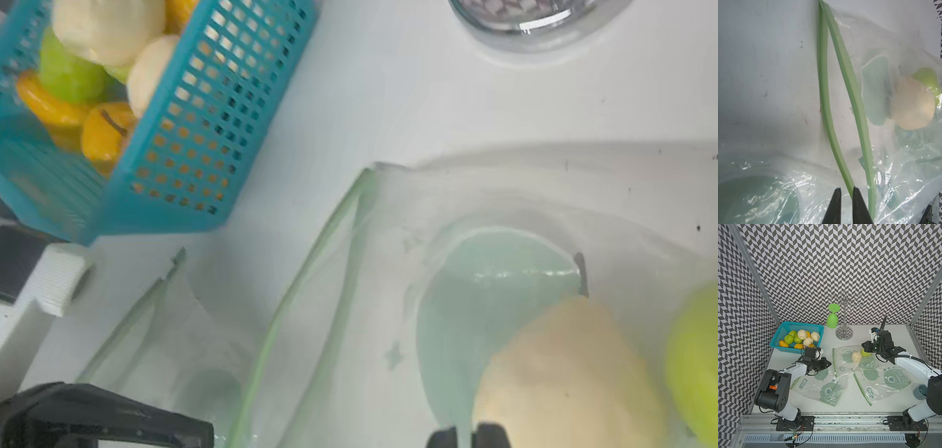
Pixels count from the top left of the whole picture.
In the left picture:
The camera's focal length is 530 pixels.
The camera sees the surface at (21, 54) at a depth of 544 millimetres.
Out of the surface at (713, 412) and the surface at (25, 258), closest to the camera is the surface at (713, 412).
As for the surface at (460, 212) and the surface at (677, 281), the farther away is the surface at (460, 212).
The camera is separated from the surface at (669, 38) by 252 millimetres.
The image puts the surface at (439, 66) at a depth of 337 millimetres.
